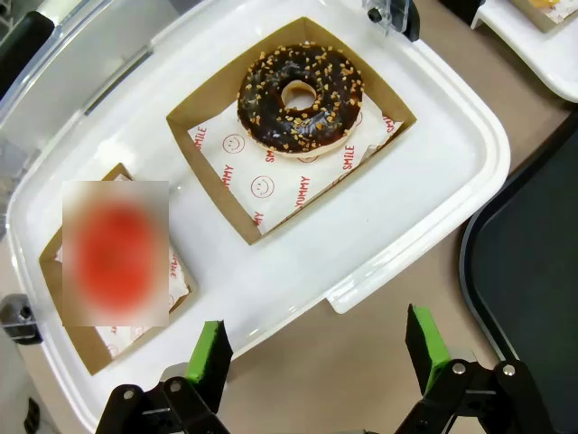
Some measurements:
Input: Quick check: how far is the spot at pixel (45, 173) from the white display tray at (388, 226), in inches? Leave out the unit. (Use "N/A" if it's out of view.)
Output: 14.5
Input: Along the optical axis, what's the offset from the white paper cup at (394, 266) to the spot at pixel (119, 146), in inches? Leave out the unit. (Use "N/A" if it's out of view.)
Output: N/A
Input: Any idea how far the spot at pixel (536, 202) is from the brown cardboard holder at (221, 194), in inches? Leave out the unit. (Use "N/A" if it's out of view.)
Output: 9.8
